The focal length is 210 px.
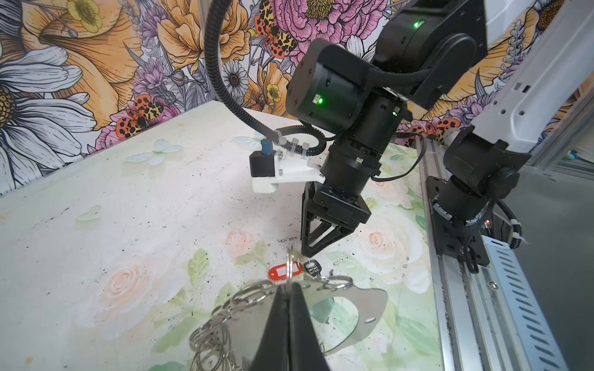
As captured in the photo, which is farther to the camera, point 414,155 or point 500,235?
point 414,155

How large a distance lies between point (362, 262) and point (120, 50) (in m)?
0.694

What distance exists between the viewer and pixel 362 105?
198 mm

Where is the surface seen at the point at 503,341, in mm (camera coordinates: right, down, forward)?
(251, 179, 245)

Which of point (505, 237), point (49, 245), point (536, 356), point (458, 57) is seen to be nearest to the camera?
point (458, 57)

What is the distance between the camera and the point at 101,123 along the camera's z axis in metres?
0.515

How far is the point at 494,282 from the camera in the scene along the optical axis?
30.0cm

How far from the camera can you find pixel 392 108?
20.9 cm

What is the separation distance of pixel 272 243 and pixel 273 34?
619 mm

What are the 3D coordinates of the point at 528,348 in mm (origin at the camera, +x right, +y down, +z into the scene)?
(277, 184, 241)

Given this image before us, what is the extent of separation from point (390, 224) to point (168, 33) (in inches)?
29.64

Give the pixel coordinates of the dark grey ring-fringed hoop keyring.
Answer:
[366, 297]

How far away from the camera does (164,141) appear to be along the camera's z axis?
541mm

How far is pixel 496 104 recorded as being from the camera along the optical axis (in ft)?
0.938

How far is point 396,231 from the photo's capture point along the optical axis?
1.185 feet

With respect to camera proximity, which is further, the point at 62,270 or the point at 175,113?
the point at 175,113

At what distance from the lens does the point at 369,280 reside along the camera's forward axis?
291mm

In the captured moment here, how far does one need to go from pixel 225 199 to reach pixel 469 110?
65.2 centimetres
